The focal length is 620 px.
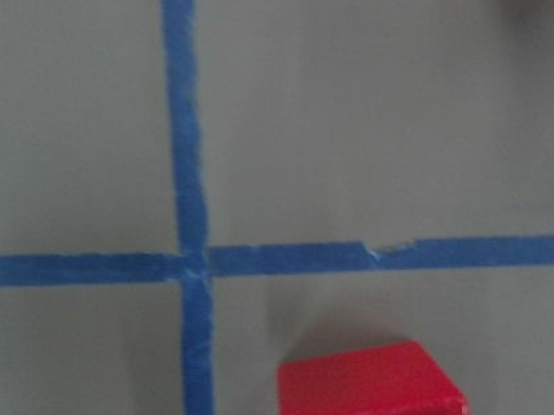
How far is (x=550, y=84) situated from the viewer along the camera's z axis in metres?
0.194

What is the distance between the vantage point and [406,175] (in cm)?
19.6

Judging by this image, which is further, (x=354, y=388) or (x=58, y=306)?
(x=58, y=306)

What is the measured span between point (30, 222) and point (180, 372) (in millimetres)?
67

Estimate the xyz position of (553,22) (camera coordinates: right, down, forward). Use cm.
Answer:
(8.5, -5.7, 19.2)

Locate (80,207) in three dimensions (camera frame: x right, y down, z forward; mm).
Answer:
(-60, 0, 194)

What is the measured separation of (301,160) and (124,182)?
0.180 feet

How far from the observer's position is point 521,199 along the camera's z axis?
19.7 cm

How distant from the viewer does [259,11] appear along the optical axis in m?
0.190

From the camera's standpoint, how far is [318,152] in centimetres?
19.4

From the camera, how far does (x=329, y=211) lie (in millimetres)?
196

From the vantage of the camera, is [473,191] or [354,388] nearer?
[354,388]

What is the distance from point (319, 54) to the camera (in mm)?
191

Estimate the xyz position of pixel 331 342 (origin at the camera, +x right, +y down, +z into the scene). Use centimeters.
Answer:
(1.8, 4.4, 20.1)

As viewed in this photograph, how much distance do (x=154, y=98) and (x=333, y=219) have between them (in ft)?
0.217

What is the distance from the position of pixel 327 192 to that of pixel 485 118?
5.5cm

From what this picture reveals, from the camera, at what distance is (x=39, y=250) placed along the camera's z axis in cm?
19.5

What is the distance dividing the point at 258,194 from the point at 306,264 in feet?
0.090

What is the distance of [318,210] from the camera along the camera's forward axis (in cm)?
19.6
